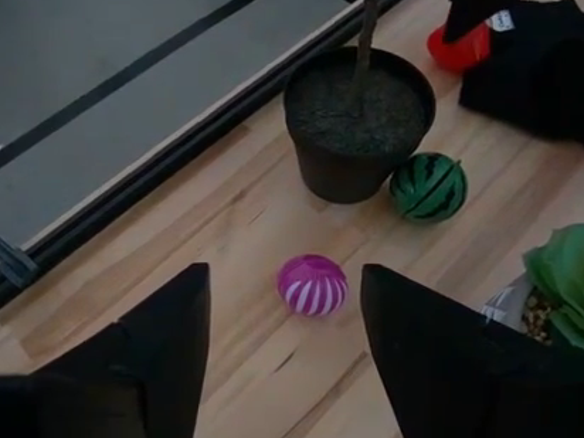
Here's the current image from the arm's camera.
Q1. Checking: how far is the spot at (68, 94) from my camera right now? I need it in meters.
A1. 1.684

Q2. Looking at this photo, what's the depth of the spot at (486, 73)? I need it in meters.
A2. 0.496

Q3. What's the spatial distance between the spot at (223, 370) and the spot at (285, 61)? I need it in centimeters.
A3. 33.5

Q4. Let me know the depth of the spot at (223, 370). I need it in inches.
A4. 14.2

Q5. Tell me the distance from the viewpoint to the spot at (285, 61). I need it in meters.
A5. 0.511

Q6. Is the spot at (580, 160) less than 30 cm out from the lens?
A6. No

